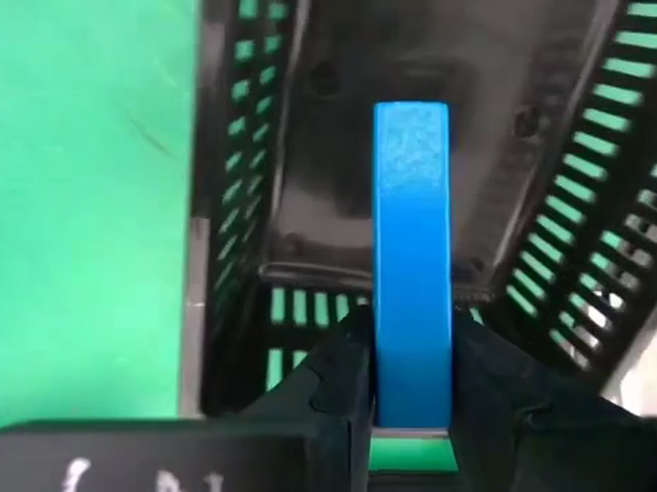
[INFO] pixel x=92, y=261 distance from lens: 135 millimeters
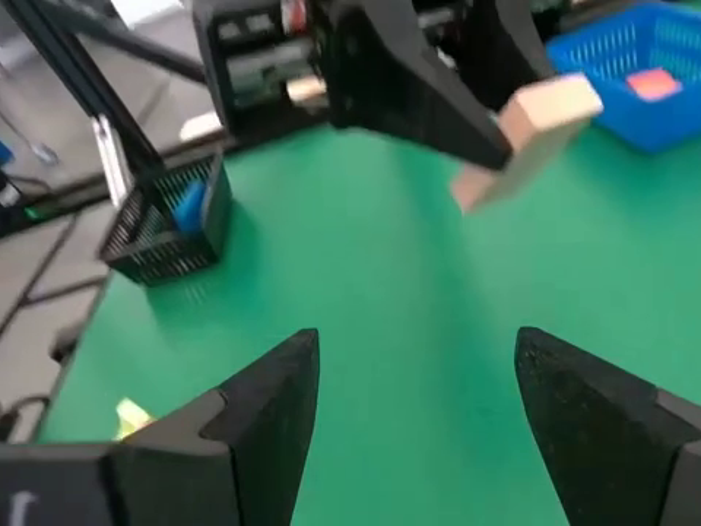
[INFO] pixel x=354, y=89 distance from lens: 190 millimeters
